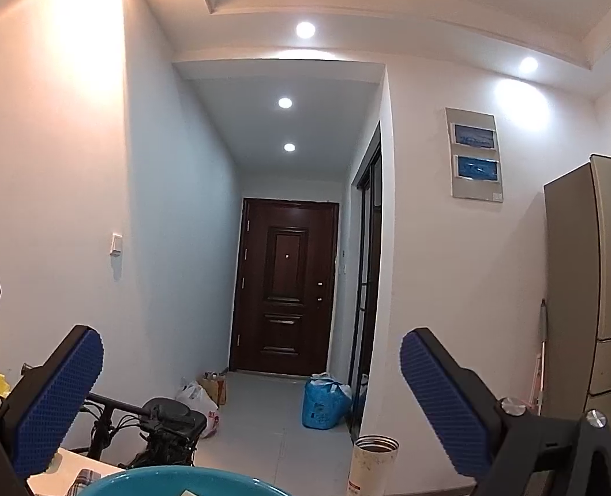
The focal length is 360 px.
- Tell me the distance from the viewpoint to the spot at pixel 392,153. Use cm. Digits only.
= 174.8
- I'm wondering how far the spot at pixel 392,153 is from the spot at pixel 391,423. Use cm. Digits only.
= 135.7
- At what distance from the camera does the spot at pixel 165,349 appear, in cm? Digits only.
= 209.2
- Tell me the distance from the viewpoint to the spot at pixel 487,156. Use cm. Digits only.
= 171.0
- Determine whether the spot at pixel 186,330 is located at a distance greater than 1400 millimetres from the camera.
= Yep.
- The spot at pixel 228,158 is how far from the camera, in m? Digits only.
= 3.469
